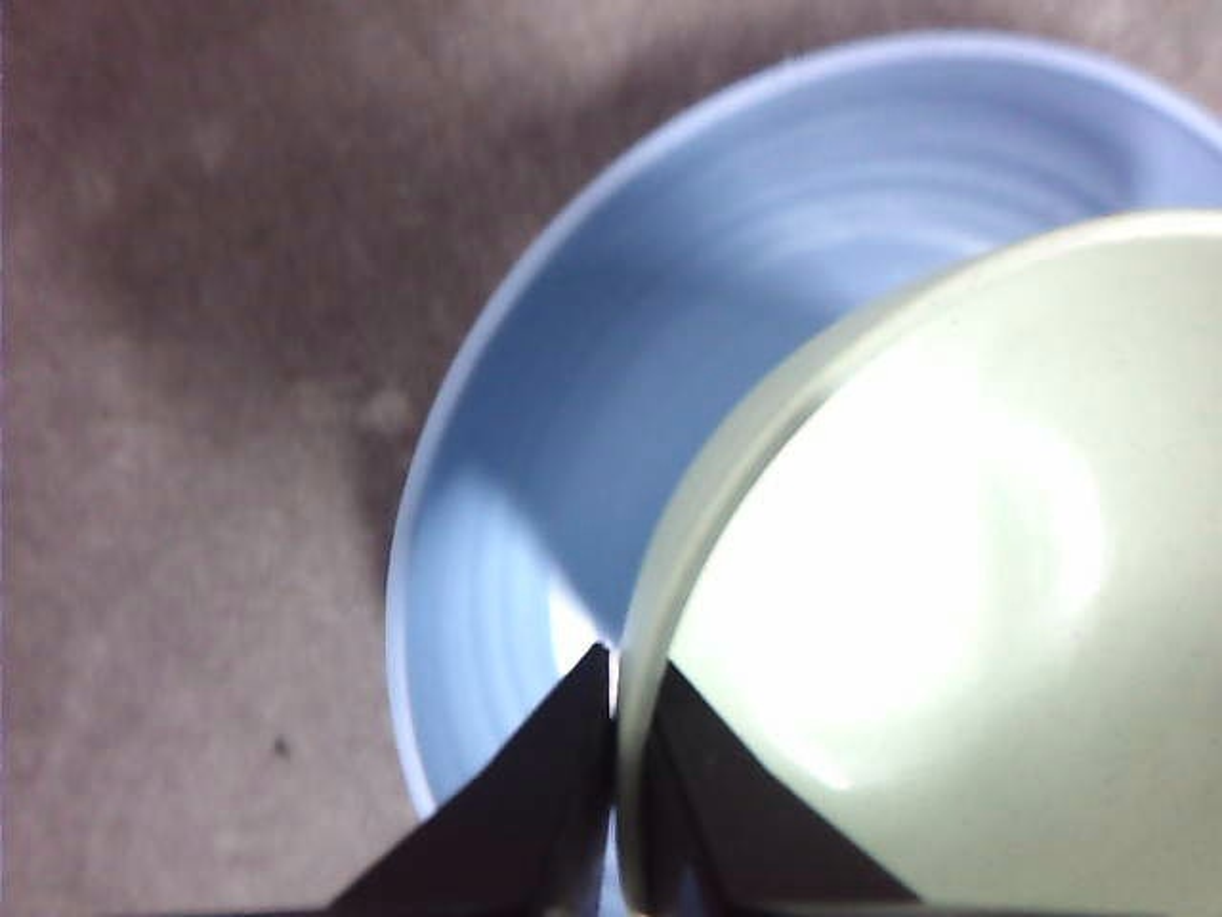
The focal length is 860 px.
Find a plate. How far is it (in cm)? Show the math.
Position in the image: (573, 440)
Opposite edges: (388, 589), (1085, 57)
Span in the image = √((1085 - 388)² + (589 - 57)²) = 877 px
Actual span ≈ 15.4 cm
Depth = focal length · actual span / span in the image = 860 · 15.4 / 877 = 15.1 cm
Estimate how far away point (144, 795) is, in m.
0.165
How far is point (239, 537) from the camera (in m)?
0.160
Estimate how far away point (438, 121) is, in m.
0.154
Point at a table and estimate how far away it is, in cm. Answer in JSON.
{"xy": [174, 381], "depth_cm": 15.3}
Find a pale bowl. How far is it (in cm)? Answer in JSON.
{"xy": [938, 574], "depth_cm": 17.2}
